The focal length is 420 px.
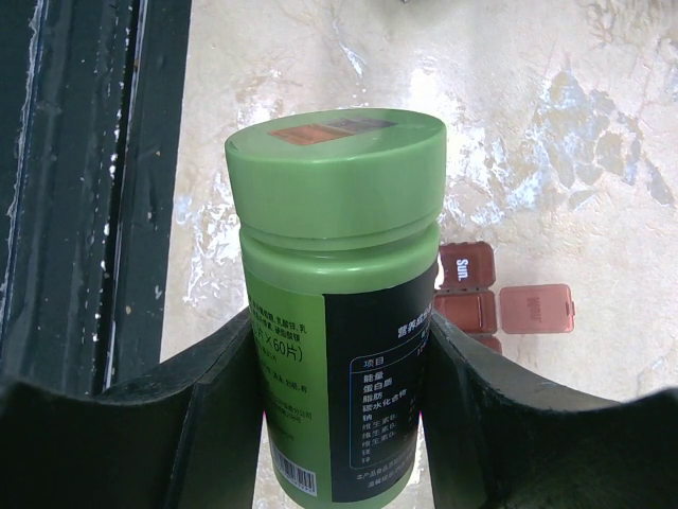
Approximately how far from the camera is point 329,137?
8.7 centimetres

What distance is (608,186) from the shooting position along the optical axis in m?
0.279

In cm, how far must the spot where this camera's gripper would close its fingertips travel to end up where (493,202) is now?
17.3

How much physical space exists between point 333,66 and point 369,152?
0.803 feet

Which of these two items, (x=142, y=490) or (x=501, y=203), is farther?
(x=501, y=203)

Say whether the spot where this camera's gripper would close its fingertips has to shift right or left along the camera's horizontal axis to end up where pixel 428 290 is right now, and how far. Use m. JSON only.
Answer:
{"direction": "right", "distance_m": 0.021}

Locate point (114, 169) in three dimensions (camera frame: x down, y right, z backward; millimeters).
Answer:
(-63, -159, -282)

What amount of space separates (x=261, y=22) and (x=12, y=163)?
0.195 meters

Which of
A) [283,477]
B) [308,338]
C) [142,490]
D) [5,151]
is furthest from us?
[5,151]

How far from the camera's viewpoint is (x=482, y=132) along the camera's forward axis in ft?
0.931

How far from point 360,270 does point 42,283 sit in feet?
0.907

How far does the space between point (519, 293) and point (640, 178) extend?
12.7 centimetres

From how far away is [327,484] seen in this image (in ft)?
0.377

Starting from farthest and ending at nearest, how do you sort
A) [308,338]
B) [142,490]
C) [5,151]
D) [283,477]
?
[5,151] → [283,477] → [308,338] → [142,490]

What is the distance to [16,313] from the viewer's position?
26.8 cm

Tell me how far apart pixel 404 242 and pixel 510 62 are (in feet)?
0.866

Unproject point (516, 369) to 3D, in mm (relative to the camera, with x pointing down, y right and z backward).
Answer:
(23, 36, -89)

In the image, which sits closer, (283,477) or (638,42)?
(283,477)

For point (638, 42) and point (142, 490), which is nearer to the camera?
point (142, 490)

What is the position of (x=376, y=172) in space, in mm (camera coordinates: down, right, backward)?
(-16, 5, -75)

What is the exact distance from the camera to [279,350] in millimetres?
99

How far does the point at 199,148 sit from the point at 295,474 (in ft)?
0.763

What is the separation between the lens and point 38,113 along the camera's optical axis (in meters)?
0.282

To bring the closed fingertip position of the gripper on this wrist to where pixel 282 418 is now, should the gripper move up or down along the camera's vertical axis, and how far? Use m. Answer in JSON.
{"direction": "down", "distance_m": 0.024}

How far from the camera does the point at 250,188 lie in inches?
3.20

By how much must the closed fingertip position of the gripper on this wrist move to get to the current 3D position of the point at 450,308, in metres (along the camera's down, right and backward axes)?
(0.011, 0.064, -0.104)

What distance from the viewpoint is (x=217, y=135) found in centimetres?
28.6
